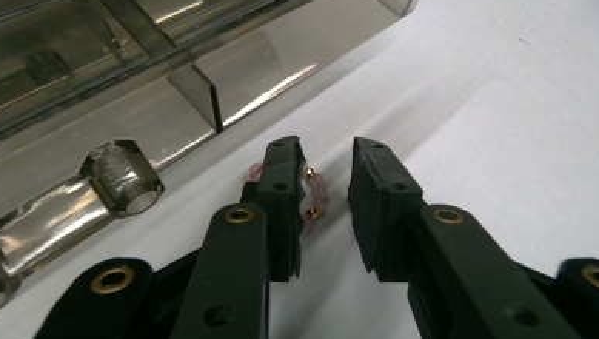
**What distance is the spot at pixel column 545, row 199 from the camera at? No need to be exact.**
About 119mm.

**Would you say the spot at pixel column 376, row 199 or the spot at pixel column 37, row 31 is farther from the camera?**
The spot at pixel column 37, row 31.

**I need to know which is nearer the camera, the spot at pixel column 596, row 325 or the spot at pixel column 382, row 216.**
The spot at pixel column 596, row 325.

